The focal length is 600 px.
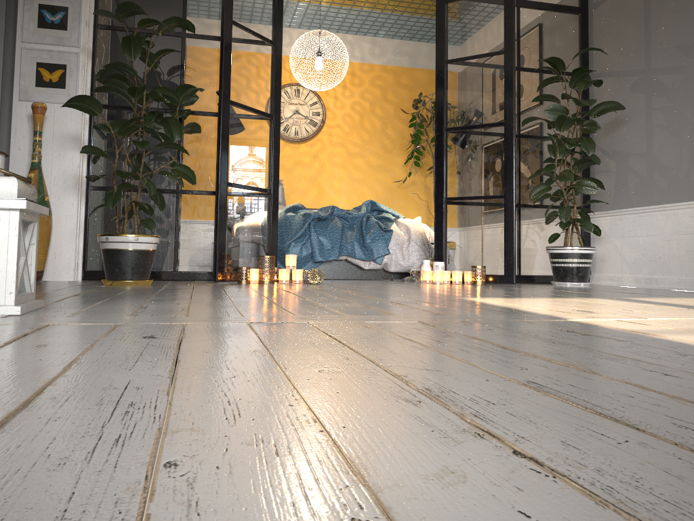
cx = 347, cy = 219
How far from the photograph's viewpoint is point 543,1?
5.12 m

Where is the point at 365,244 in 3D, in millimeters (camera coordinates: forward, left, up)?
(5013, -156, -209)

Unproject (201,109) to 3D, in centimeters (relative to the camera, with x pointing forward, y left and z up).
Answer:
(438, 106, 80)

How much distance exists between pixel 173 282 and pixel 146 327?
105 inches

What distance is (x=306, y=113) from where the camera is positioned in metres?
7.25

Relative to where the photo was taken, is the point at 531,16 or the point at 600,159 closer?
the point at 600,159

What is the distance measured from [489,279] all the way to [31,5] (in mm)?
3720

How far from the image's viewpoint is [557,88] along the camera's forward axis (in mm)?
5098

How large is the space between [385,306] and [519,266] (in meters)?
2.96

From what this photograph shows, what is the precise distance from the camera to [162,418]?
0.63 metres

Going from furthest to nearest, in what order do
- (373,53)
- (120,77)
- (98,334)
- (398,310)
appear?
1. (373,53)
2. (120,77)
3. (398,310)
4. (98,334)

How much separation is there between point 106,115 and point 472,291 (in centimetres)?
278

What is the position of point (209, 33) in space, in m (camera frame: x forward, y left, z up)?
(4.42, 1.02, 1.37)

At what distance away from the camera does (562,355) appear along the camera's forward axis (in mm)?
1108

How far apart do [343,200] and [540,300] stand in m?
4.78

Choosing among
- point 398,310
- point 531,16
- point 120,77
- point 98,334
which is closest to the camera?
point 98,334

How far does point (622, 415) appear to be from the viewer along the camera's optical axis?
2.20 ft

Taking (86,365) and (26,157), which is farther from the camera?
(26,157)

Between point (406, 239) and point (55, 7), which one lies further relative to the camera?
point (406, 239)

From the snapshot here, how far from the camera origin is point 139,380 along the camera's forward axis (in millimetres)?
834

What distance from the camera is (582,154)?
443 centimetres

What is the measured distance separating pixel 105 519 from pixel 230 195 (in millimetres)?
3708

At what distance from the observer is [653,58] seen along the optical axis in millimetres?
4427
